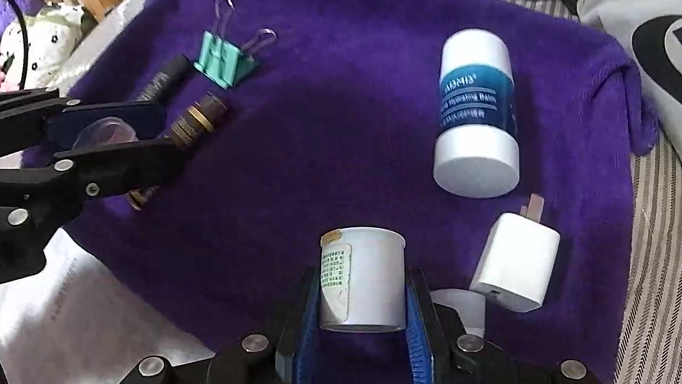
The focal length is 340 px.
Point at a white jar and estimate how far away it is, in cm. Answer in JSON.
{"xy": [362, 283], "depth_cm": 10.2}
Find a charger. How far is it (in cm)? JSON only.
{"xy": [515, 269], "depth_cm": 10.9}
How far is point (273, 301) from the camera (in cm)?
13.8
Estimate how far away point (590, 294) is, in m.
0.103
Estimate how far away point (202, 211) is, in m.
0.159
